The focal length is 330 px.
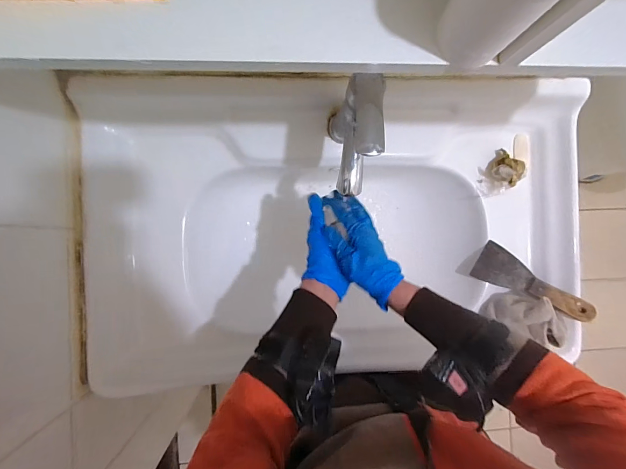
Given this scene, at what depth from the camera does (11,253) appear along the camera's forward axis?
383 millimetres

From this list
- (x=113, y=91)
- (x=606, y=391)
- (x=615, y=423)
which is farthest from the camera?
(x=113, y=91)

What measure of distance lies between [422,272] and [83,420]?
0.636 meters

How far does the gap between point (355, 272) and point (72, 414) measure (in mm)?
453

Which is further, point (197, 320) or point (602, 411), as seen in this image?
point (197, 320)

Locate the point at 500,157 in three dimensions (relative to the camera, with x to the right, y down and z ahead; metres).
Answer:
(0.337, -0.138, 0.586)

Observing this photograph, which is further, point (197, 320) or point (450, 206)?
point (450, 206)

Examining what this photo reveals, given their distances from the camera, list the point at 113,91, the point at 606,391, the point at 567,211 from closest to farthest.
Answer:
the point at 606,391 < the point at 113,91 < the point at 567,211

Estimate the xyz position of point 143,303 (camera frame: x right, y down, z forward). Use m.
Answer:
(-0.282, 0.114, 0.544)

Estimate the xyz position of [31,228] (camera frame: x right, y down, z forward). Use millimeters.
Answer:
(-357, -8, 415)

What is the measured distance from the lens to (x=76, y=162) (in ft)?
1.631

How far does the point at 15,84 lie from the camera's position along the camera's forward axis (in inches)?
15.34

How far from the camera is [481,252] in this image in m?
0.605

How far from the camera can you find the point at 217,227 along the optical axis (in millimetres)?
612

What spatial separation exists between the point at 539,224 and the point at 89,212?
764 millimetres

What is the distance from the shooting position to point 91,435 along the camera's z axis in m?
0.511

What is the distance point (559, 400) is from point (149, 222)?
1.938 feet

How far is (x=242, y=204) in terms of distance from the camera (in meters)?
0.640

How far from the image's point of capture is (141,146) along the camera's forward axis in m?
0.542

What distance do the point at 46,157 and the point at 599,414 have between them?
68.0cm

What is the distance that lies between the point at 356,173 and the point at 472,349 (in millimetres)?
251

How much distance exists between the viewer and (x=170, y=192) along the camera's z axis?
56.2cm

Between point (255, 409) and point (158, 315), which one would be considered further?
point (158, 315)
